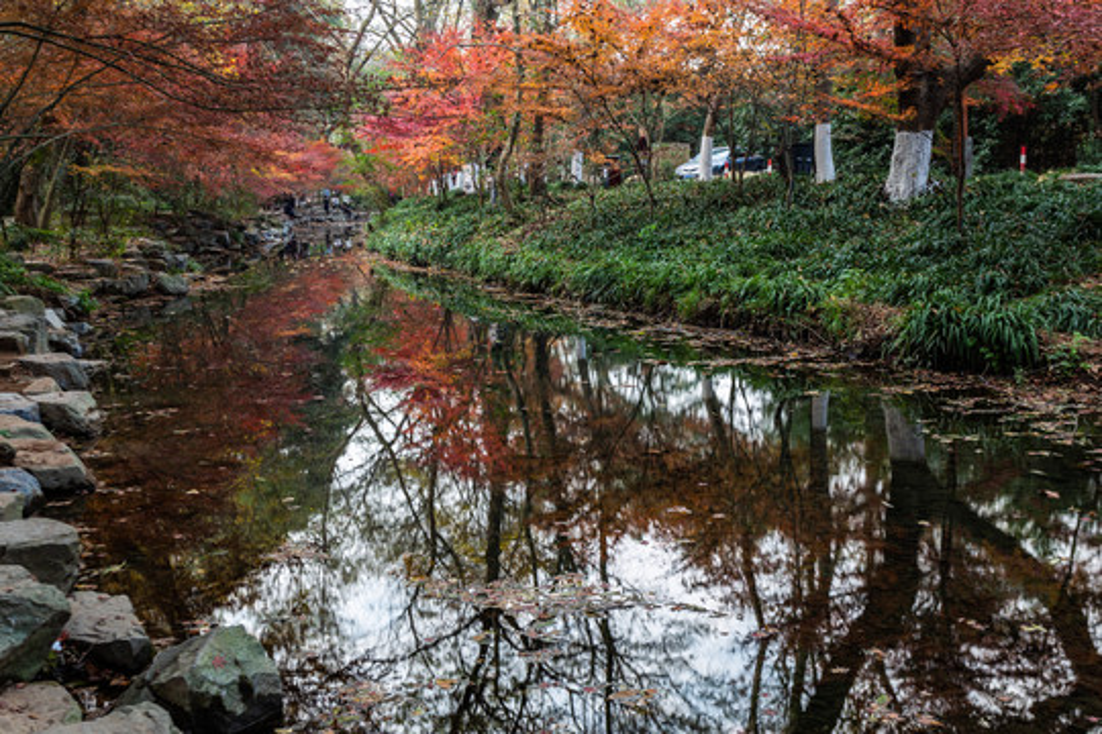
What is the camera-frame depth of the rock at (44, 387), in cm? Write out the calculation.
Edges: (22, 392), (60, 386)
True size parallel to the image plane ≈ 37.4 cm
Size in the image = √((60 - 22)² + (392 - 386)²) = 38 px
Focal length ≈ 770 px
Depth = focal length × true size / size in the image = 770 × 37.4 / 38 = 757.8 cm
